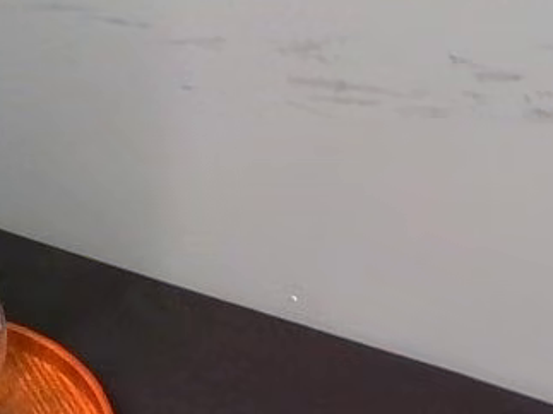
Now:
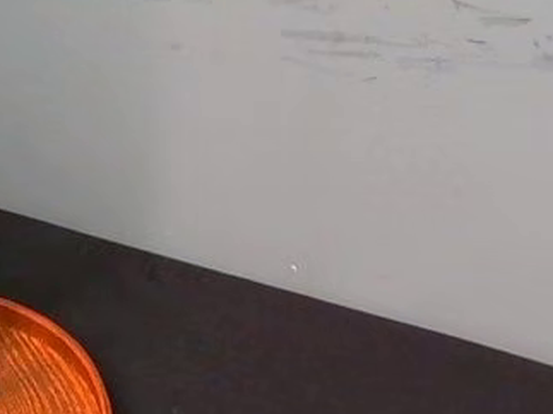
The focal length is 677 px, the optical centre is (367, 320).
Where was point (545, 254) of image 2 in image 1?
[534, 293]
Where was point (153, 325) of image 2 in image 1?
[159, 352]
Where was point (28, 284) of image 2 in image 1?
[40, 309]
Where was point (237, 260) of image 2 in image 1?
[240, 290]
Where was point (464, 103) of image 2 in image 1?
[459, 150]
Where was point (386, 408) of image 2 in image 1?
out of view
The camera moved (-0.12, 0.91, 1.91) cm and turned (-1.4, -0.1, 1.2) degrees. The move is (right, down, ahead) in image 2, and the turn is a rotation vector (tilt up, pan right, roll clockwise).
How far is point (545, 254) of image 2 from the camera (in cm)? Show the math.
In image 1: (534, 293)
Lens distortion: small
Corrected for the turn = (534, 293) rotated by (1.4, 0.1, -1.2) degrees = (535, 273)
Shift in y = 273 - 254 = 19 px
Pixels from centre = 273 - 320 = -47 px
Depth = (focal length * move down - pixels from centre * move ahead) / shift = (677 * 0.91 - (-47) * 1.91) / 19 = (616.07 - (-89.77)) / 19 = 705.84 / 19 = 37.1 cm
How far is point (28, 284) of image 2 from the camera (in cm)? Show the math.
In image 1: (40, 309)
Lens distortion: small
Corrected for the turn = (40, 309) rotated by (1.4, 0.1, -1.2) degrees = (41, 299)
Shift in y = 299 - 284 = 15 px
Pixels from centre = 299 - 320 = -21 px
Depth = (focal length * move down - pixels from centre * move ahead) / shift = (677 * 0.91 - (-21) * 1.91) / 15 = (616.07 - (-40.11)) / 15 = 656.18 / 15 = 43.7 cm
